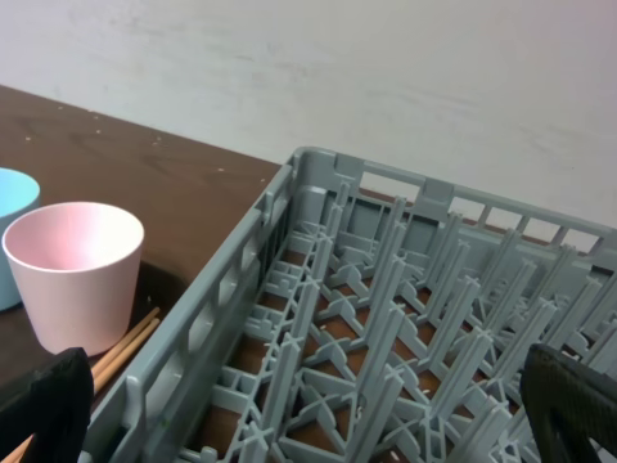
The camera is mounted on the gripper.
rack wall (x, y):
(212, 322)
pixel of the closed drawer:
Can't see any closed drawer.
